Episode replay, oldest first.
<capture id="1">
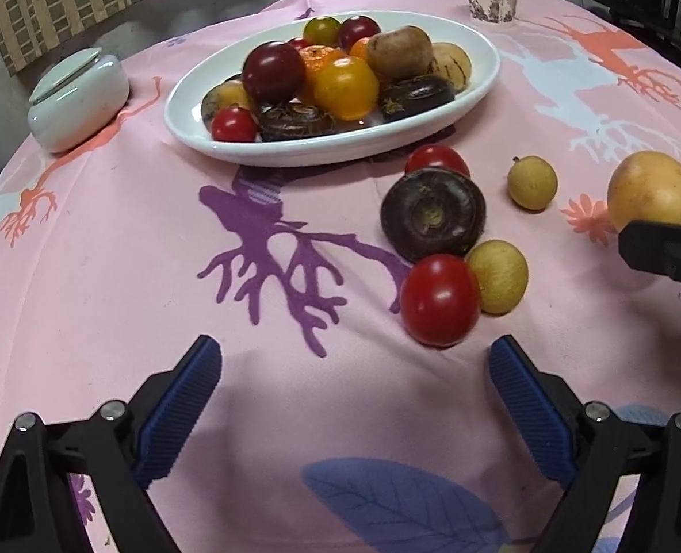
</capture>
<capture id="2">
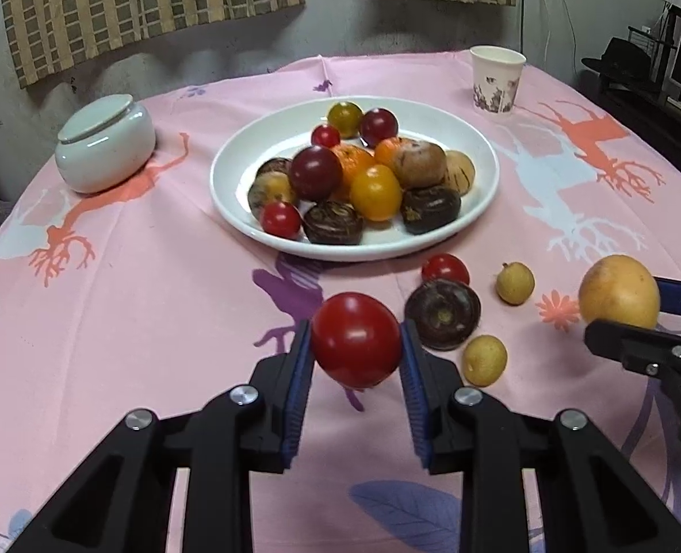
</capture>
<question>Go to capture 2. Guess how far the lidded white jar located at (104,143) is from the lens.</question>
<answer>30.5 centimeters</answer>
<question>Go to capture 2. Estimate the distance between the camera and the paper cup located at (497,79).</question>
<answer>34.2 centimeters</answer>
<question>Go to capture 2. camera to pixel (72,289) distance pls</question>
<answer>24.1 centimeters</answer>
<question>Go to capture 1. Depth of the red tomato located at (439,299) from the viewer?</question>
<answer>11.3 centimeters</answer>
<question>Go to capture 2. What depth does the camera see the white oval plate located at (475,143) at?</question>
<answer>30.1 centimeters</answer>
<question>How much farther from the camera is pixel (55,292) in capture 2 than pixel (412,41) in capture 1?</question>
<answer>7.2 centimeters</answer>
